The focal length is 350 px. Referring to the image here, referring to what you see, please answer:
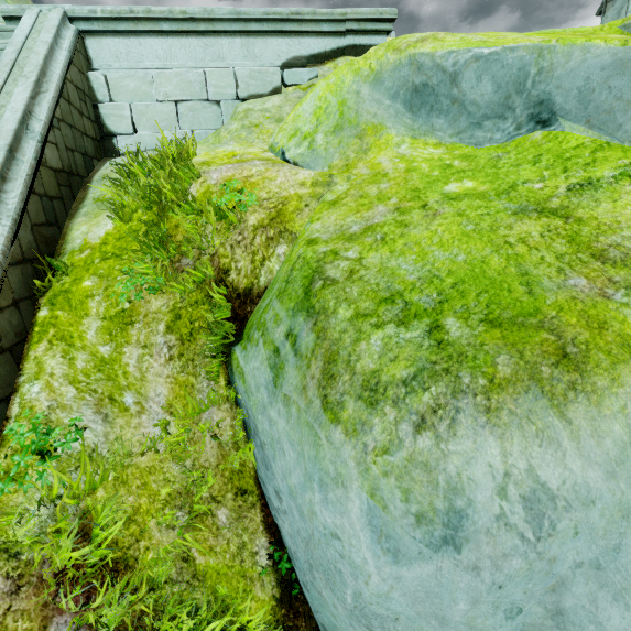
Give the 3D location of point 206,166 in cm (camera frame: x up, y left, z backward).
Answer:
(175, 130, -422)

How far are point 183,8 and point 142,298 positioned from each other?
5.31m

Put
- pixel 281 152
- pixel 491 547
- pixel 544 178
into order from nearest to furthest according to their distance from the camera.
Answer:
pixel 491 547 → pixel 544 178 → pixel 281 152

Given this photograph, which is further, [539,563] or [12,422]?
[12,422]

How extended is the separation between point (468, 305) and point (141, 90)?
6.21 meters

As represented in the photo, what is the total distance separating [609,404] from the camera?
1.64 m

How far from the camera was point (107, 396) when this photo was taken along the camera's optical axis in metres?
2.86

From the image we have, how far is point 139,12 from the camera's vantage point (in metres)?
5.56

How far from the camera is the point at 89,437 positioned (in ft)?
8.63

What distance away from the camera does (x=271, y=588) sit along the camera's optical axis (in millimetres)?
2560

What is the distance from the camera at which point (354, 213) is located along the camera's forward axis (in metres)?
3.11

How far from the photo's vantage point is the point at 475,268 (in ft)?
7.63

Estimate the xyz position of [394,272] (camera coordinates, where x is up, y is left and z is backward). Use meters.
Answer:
(0.29, -0.54, -2.46)

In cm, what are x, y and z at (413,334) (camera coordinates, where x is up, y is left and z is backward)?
(-11, -57, -205)

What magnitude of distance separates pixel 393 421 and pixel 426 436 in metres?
0.17

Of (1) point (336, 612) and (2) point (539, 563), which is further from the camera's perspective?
(1) point (336, 612)

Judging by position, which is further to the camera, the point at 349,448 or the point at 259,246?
the point at 259,246

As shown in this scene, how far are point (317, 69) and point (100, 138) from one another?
146 inches

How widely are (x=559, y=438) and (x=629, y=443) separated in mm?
290

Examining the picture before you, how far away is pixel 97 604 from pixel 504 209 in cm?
373

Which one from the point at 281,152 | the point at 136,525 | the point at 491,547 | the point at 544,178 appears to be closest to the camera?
the point at 491,547

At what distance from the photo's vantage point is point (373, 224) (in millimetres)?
2922

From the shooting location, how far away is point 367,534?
1.75 m
